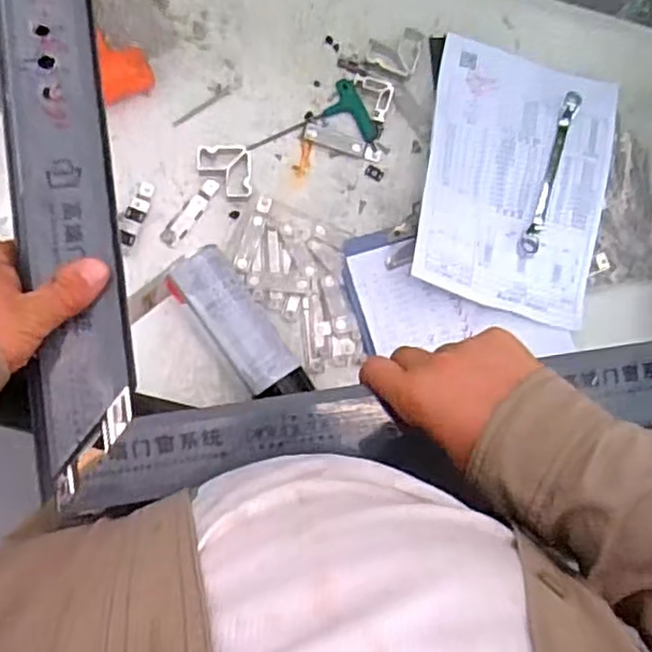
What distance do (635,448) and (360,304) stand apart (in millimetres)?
404

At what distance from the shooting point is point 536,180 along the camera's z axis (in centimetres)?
75.3

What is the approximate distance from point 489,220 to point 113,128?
0.406 meters

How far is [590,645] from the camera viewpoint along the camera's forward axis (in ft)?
0.871

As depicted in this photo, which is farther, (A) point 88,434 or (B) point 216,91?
(B) point 216,91

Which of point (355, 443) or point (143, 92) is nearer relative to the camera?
point (355, 443)

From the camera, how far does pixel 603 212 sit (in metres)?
0.766

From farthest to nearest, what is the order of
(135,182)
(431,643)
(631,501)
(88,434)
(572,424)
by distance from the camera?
(135,182) > (88,434) > (572,424) > (631,501) > (431,643)

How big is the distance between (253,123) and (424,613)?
0.618m

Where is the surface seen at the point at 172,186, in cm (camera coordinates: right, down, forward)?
(-16.4, -14.9, 74.3)

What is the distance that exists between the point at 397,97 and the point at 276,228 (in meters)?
0.203

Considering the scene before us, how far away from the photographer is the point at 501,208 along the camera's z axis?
2.463 ft

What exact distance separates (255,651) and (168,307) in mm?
536

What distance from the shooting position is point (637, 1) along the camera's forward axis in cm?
116.6

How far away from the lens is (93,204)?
17.56 inches

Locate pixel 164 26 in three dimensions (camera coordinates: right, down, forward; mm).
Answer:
(-175, -325, 757)

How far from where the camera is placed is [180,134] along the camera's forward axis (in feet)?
2.450

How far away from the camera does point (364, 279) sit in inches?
29.19

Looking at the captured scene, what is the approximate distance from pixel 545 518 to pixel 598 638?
113mm

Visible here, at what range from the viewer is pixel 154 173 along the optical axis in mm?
739

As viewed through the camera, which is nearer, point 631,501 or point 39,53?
point 631,501

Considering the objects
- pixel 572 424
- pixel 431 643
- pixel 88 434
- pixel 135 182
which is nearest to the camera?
pixel 431 643

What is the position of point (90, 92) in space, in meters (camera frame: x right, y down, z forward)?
(-0.154, -0.153, 0.457)
